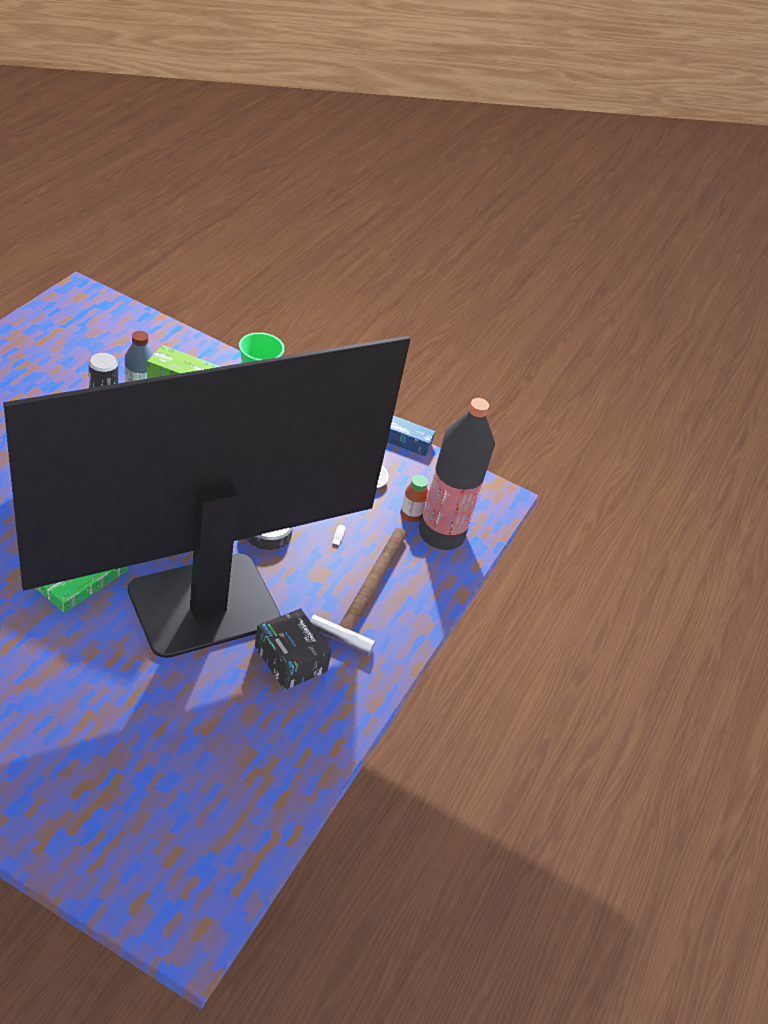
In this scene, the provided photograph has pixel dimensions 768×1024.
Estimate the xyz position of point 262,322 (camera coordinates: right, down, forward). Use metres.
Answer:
(-0.391, -0.610, 3.539)

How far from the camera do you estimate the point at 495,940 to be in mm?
2221

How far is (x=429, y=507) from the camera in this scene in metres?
1.963

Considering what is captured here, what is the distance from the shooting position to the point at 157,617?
1778mm

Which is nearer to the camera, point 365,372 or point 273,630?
point 365,372

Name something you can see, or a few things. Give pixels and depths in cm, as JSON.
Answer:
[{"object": "monitor", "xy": [198, 478], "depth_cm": 159.8}, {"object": "bottle", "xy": [414, 499], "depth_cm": 200.0}]

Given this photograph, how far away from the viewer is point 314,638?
1.742 meters

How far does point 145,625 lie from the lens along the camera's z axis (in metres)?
1.763

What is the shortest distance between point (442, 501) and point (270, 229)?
7.528 feet

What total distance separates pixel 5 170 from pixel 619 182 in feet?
8.056

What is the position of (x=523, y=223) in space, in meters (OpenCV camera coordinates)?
(0.541, -1.118, 4.263)

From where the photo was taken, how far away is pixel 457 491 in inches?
74.80

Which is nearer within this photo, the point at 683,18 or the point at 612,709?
the point at 612,709

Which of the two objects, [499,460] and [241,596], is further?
[499,460]

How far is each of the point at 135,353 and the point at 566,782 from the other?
1.351 m

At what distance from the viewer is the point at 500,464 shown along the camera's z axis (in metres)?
3.247

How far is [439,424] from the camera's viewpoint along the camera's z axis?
3329 mm

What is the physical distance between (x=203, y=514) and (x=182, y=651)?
0.256 m
